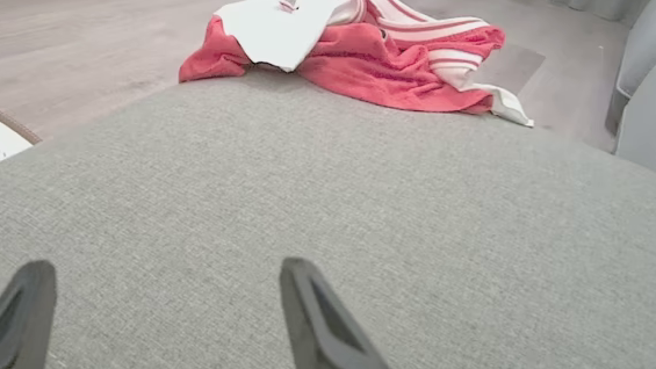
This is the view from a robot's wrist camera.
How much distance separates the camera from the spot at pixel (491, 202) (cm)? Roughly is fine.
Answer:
38cm
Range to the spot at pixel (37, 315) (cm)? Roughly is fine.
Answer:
8cm
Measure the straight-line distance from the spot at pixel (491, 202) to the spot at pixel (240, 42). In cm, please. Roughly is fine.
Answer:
24cm
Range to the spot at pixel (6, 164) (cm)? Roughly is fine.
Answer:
31cm
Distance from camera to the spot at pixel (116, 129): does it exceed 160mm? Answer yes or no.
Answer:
yes
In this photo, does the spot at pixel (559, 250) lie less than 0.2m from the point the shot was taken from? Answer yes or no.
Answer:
no
